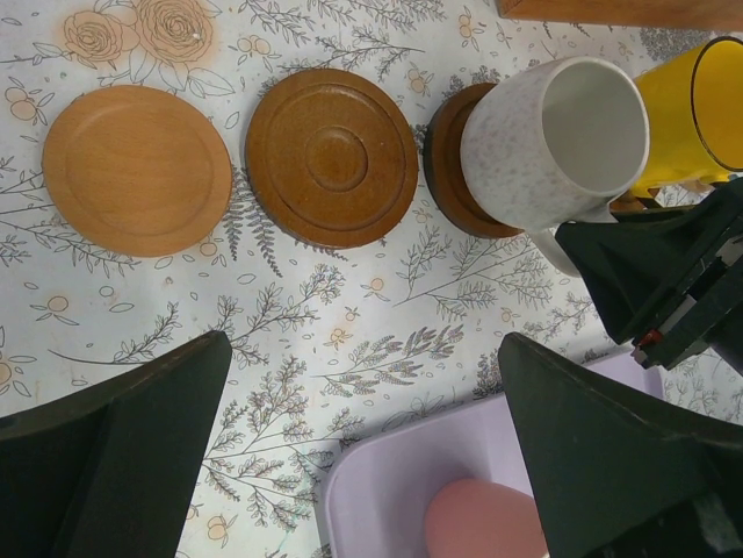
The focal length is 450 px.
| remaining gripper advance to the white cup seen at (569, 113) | 0.181 m |
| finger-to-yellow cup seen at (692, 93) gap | 0.275 m |
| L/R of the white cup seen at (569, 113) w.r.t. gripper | Right |
